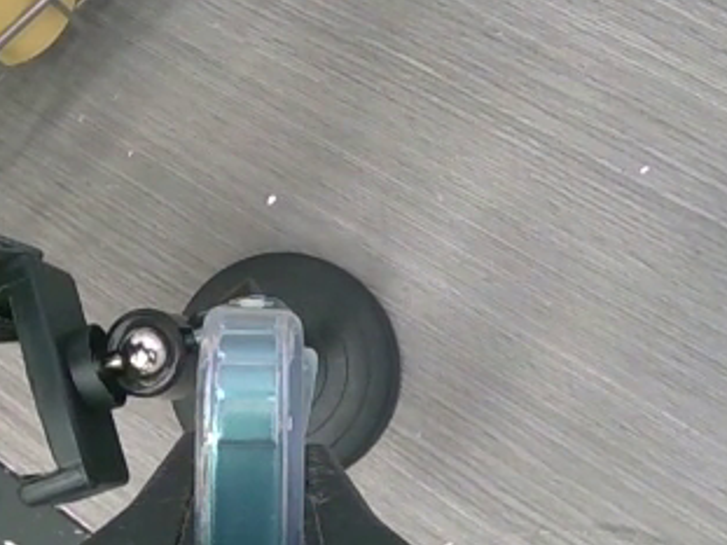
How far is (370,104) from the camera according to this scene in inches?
17.82

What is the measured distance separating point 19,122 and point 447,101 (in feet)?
0.738

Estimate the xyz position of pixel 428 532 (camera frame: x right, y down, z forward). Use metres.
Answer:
(0.030, 0.120, 0.422)

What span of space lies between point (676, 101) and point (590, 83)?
0.039m

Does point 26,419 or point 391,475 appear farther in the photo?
point 26,419

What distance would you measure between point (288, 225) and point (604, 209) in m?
0.147

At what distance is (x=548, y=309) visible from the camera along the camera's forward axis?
1.403ft

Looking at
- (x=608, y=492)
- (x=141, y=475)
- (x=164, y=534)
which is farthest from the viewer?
(x=141, y=475)

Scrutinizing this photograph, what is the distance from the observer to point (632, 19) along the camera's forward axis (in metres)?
0.440

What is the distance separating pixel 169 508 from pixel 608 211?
35.8 cm

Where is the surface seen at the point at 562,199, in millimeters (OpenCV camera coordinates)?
(90, -32, 433)

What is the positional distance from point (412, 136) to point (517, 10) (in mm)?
76

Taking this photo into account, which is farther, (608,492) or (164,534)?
(608,492)

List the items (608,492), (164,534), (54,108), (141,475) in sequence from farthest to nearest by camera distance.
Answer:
(54,108) > (141,475) > (608,492) > (164,534)

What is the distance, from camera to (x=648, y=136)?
0.432 m

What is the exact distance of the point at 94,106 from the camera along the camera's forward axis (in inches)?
18.69

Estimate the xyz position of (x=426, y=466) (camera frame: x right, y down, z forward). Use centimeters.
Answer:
(2.9, 9.1, 42.6)

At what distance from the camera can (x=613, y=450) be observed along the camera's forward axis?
16.34 inches

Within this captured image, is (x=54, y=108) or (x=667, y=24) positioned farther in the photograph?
(x=54, y=108)

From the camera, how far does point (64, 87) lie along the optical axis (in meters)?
0.479

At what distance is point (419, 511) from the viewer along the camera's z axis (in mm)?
423

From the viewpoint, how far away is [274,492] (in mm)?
94
